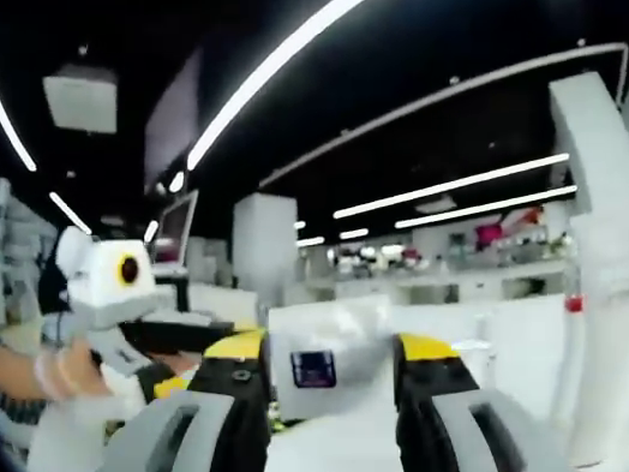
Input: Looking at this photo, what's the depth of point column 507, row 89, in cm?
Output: I'd say 188.7 cm.
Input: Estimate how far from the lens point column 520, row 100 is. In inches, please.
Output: Depth: 77.4 in.
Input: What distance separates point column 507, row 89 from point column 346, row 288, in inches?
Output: Somewhere around 122.1 in.
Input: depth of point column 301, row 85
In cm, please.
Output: The camera is 245.8 cm from point column 301, row 85.
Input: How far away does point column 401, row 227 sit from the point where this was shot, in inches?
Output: That's 211.8 in.
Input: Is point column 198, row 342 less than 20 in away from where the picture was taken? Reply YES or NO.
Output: YES
